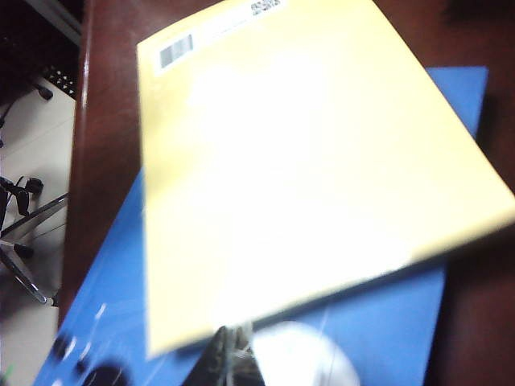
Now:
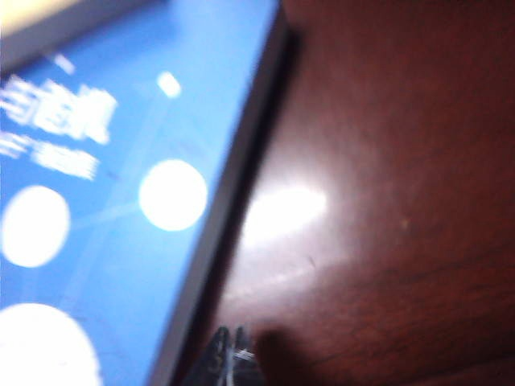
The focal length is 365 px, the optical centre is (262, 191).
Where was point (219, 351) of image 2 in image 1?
on the gripper
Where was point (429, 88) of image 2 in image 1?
out of view
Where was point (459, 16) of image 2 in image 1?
out of view
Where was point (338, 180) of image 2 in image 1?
out of view
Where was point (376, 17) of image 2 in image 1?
out of view
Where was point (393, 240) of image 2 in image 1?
out of view
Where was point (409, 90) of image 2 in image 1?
out of view
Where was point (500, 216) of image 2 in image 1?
out of view
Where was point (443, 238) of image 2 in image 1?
out of view
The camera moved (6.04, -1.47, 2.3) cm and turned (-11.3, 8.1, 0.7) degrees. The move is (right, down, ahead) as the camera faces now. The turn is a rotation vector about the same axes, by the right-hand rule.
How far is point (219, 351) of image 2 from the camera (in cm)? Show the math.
Same point in image 1: it moves with the camera, so can't triangulate
Depth by eye ≈ 8.4 cm
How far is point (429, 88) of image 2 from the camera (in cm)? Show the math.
Same point in image 1: out of view, so can't triangulate
Depth by eye ≈ 11.4 cm
